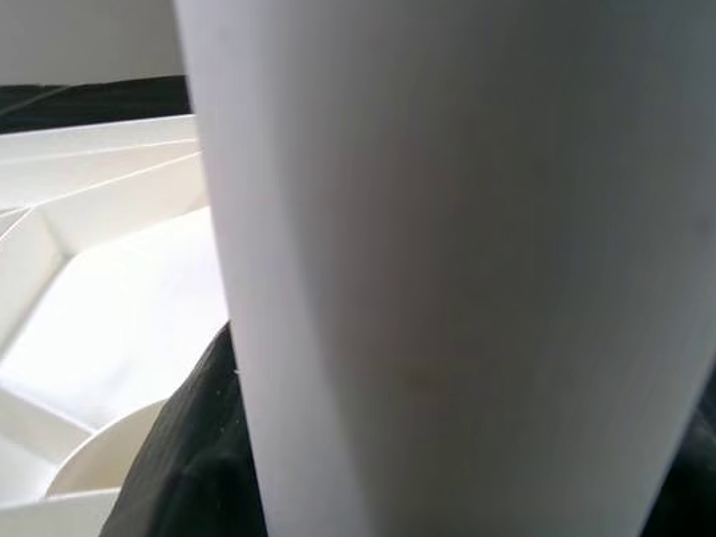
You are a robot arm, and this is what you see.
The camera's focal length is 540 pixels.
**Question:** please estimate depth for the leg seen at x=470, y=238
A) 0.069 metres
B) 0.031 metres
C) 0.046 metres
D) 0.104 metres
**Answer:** C

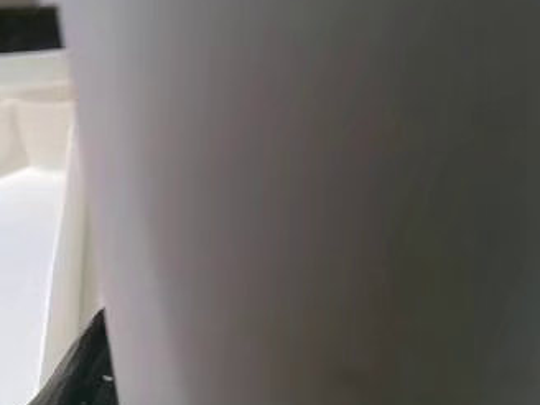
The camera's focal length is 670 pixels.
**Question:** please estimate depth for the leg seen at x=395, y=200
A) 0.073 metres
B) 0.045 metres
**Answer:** B

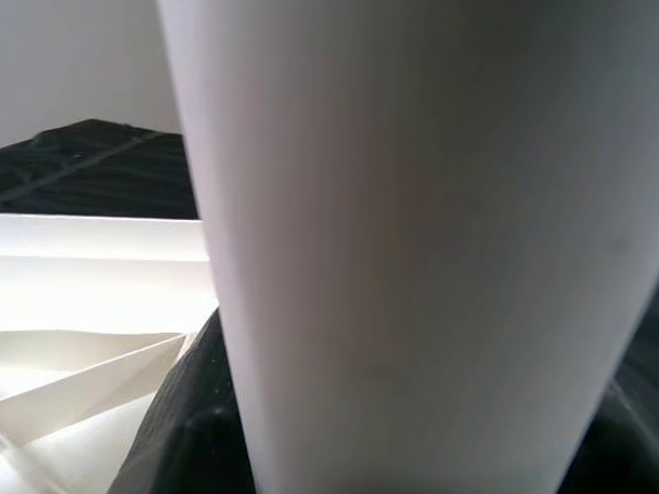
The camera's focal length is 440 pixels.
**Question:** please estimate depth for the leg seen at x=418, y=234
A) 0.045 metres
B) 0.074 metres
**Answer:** A

